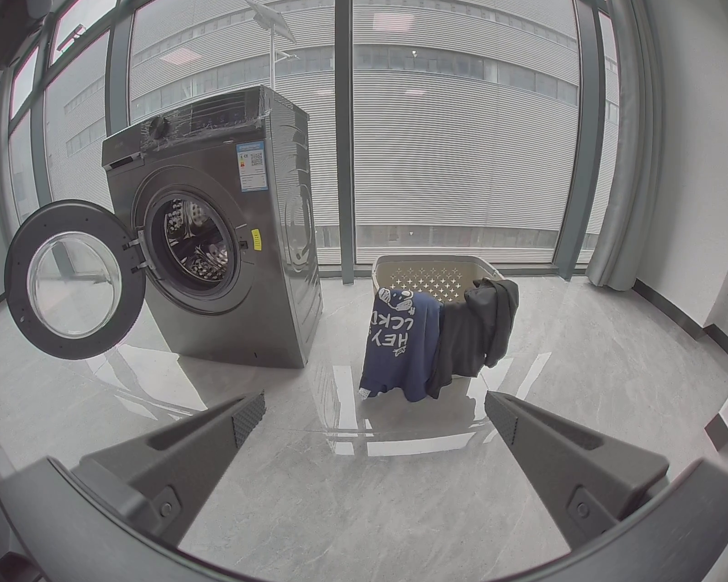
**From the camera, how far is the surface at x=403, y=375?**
67.5 cm.

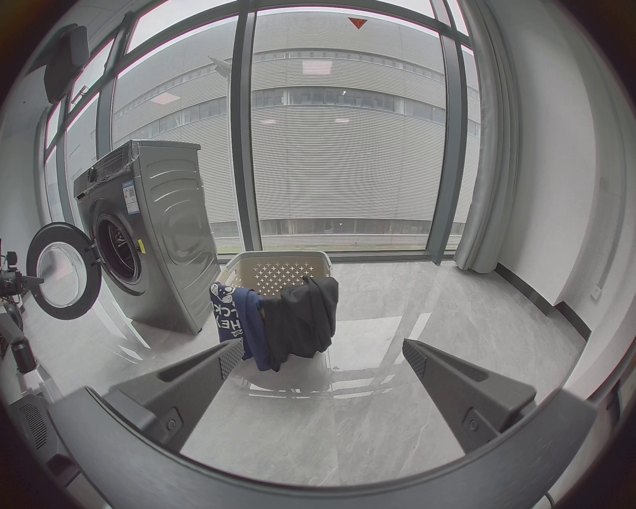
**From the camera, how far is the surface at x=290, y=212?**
122.9 cm.

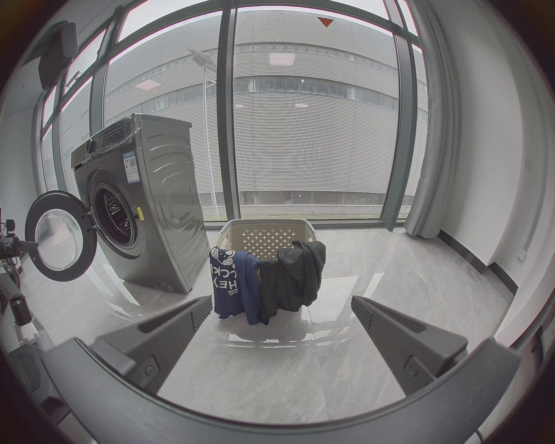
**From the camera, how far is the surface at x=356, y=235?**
123.0 cm.

